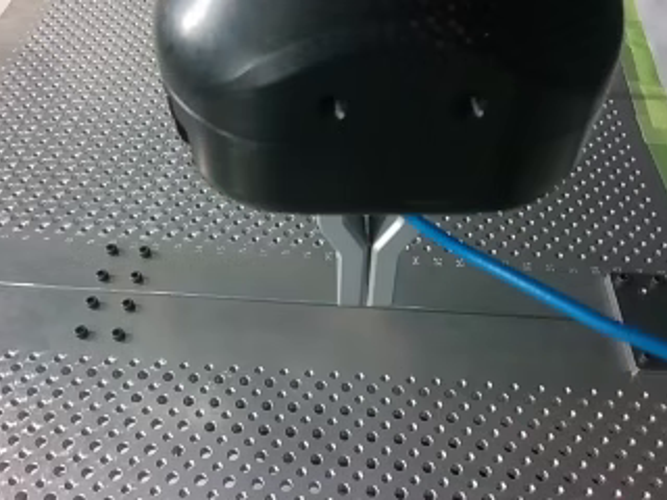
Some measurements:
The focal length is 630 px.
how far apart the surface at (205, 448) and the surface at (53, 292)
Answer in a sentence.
That's roughly 20.3 cm.

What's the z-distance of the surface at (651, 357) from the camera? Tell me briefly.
51.4 cm.

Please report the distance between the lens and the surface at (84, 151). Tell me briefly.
Roughly 66.2 cm.

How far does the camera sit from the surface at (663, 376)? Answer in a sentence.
The surface at (663, 376) sits about 50.6 cm away.

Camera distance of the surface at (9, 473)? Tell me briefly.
Estimated at 43.6 cm.

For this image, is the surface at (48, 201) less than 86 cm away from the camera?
Yes

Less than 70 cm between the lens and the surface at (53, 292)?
Yes

